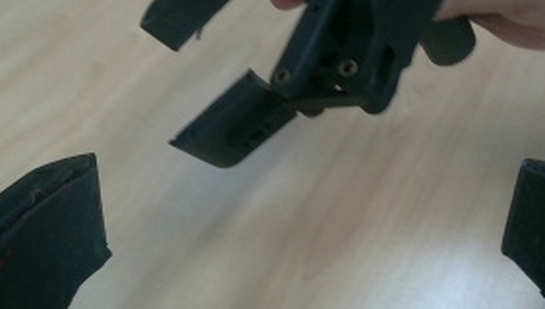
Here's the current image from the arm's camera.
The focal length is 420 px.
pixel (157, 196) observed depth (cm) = 28
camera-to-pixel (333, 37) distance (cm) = 14
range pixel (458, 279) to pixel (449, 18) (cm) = 16
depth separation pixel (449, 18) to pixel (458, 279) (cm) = 8
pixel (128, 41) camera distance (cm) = 35
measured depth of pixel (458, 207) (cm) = 28
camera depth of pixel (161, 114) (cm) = 31
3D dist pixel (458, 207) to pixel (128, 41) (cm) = 28
